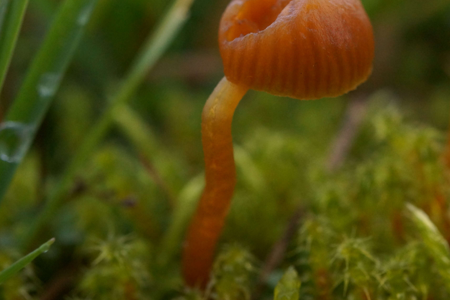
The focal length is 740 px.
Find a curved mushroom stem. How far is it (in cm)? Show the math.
Location: (213, 183)
Endpoints: (196, 287), (227, 80)
Size in the image = sqrt((227 - 196)**2 + (287 - 80)**2) = 209 px
True size ~ 1.7 cm
Depth = focal length * true size / size in the image = 740 * 1.7 / 209 = 6.0 cm
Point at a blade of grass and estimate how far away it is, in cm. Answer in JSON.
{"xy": [55, 50], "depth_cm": 6.2}
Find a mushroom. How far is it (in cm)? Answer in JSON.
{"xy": [273, 61], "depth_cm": 5.4}
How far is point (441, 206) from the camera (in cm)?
7.0
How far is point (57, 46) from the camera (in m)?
0.06
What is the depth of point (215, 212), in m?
0.06
